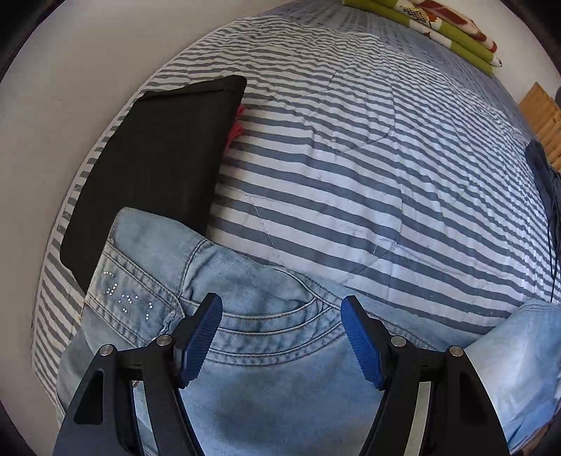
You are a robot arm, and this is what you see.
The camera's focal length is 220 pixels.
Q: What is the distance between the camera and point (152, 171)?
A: 18.1 centimetres
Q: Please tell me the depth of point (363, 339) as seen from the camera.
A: 7.6 centimetres
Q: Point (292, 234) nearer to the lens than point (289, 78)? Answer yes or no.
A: yes
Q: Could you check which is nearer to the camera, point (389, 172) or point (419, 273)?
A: point (419, 273)
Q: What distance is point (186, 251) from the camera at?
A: 14.7 centimetres
